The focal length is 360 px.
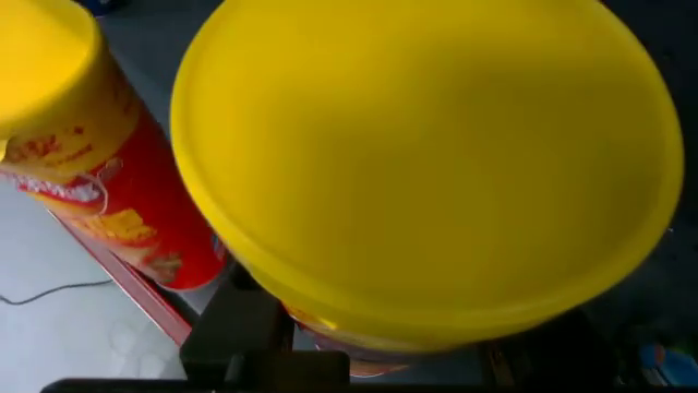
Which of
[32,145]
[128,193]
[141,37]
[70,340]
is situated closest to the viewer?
[32,145]

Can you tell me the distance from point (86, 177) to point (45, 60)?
42 mm

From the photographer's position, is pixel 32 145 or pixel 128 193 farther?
pixel 128 193

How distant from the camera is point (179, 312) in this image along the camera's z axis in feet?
0.923

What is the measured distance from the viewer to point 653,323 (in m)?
0.293

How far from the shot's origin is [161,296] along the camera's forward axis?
0.286m

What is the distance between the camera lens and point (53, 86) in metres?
0.103

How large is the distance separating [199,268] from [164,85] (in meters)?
0.268

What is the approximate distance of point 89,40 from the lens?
0.362 ft

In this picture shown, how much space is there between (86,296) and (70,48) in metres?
1.339

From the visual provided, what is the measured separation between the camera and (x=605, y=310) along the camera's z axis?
0.985ft

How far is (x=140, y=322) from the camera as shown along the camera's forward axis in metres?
1.115

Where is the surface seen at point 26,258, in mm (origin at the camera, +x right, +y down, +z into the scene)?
(-1067, 205, 1196)

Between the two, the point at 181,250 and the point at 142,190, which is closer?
the point at 142,190

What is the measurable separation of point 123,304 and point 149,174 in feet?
3.986

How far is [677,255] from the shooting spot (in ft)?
1.056

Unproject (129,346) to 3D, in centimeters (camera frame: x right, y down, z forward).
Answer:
(-65.9, 45.6, 108.6)

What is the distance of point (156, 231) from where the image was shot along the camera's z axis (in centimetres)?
18.3

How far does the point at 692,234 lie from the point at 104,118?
0.432m

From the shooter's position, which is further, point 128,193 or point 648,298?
point 648,298

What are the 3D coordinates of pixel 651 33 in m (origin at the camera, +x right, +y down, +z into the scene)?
(0.203, -0.109, 0.236)

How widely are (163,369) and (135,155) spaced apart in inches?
45.03

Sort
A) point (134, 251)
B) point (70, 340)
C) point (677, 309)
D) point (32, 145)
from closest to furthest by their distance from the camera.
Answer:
point (32, 145)
point (134, 251)
point (677, 309)
point (70, 340)
